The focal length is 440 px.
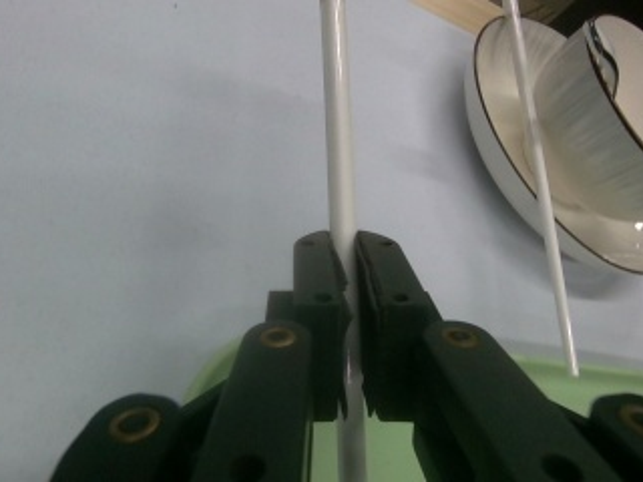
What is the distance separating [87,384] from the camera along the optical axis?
12.5 centimetres

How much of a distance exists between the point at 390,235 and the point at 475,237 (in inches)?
2.25

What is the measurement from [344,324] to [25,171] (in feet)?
0.410

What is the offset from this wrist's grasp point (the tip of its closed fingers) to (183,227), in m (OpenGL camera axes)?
(-0.056, 0.012, -0.046)

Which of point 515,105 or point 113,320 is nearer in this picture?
point 113,320

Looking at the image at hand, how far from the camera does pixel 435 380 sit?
0.068 m

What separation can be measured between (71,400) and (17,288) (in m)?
0.038

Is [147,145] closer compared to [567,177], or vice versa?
[147,145]

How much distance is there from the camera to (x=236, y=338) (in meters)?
0.152

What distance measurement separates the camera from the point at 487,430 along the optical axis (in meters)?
0.053

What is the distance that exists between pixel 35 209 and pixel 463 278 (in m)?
0.186

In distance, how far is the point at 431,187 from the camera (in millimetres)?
235

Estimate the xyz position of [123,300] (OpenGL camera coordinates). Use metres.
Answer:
(-0.065, -0.019, -0.139)

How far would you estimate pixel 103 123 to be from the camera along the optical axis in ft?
0.525

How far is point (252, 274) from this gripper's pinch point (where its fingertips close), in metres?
0.061

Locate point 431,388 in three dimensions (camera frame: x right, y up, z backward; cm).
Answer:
(1.7, -2.4, -7.1)

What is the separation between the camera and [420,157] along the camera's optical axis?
240mm

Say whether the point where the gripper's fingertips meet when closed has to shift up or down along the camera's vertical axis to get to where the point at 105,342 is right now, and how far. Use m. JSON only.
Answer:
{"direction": "down", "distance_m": 0.024}

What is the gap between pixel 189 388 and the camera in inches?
5.31

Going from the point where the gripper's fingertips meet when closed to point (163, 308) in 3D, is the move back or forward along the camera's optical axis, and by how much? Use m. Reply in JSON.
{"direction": "forward", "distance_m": 0.031}

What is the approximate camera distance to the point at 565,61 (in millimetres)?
225

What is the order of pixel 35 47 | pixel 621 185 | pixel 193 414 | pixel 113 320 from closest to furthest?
pixel 193 414 → pixel 113 320 → pixel 35 47 → pixel 621 185

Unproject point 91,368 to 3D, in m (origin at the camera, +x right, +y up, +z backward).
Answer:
(-0.069, -0.038, -0.127)

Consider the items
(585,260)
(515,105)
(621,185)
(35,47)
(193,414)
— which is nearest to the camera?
(193,414)

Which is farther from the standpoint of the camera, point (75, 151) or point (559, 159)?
point (559, 159)

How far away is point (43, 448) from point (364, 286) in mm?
100

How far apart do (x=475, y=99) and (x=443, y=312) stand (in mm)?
116
